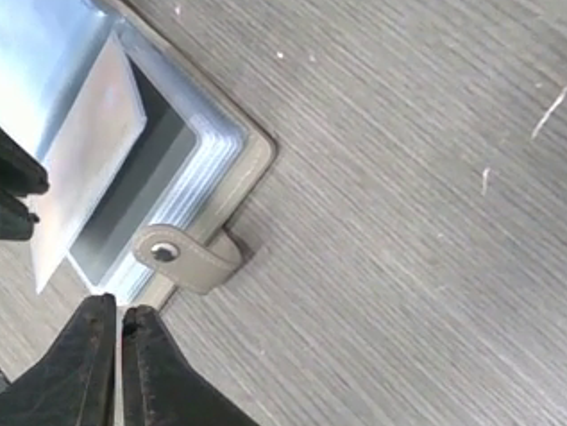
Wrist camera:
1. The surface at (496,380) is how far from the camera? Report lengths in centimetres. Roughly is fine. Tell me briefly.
26 centimeters.
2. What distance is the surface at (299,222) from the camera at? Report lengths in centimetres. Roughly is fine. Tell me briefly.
About 28 centimeters from the camera.
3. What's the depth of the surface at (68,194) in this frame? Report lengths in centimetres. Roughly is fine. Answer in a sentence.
It's about 31 centimeters away.
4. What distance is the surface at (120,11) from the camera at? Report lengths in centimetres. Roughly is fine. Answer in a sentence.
It's about 29 centimeters away.
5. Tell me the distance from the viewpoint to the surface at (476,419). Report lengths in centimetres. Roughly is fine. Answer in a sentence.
It's about 26 centimeters away.
